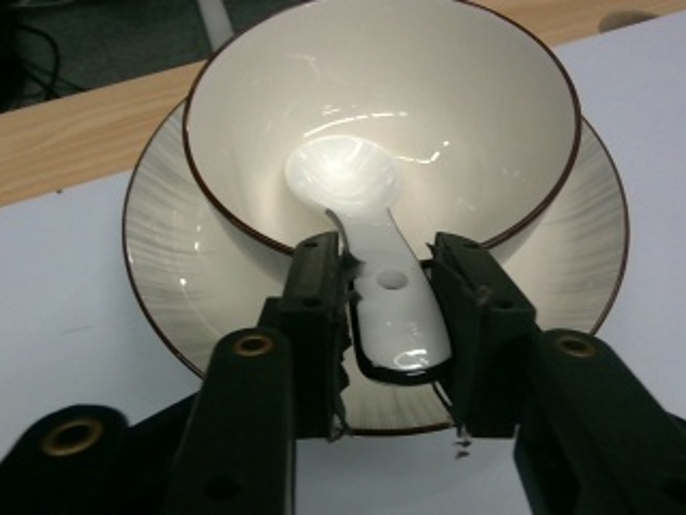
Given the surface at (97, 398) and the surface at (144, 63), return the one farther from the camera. the surface at (144, 63)
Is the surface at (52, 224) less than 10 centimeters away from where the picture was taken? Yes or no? no
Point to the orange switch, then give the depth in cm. can't see any orange switch
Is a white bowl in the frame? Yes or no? yes
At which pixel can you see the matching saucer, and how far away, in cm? (584, 247), 16.2 centimeters
